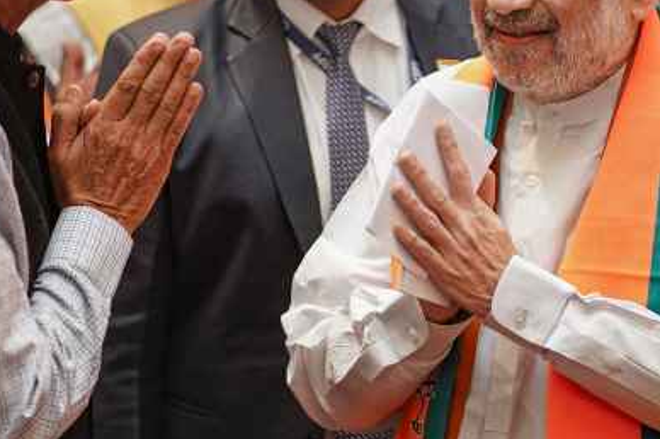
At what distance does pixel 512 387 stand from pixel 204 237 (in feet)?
2.50

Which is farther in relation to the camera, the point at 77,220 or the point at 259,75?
the point at 259,75

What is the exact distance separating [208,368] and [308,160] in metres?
0.39

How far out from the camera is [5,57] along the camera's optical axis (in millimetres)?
3106

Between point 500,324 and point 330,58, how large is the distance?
1.00m

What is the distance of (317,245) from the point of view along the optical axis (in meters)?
3.24

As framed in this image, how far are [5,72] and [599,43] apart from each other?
88 cm

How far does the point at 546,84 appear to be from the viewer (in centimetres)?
313

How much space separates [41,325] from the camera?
288 centimetres

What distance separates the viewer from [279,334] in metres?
3.60

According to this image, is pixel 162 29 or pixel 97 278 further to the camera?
pixel 162 29

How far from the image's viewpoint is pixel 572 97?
318cm

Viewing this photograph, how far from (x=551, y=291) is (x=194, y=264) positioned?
2.93 feet

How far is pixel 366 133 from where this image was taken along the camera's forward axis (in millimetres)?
3686

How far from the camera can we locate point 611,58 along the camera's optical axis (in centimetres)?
317

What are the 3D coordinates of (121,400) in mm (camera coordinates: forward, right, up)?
(3553, -349, -303)

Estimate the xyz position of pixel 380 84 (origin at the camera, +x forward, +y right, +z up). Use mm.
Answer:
(3775, 90, 242)

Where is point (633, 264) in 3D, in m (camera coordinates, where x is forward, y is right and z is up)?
(3.01, 0.43, -0.06)

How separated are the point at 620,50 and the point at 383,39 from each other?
71 centimetres

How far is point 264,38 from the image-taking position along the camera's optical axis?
374 cm

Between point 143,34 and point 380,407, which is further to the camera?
point 143,34
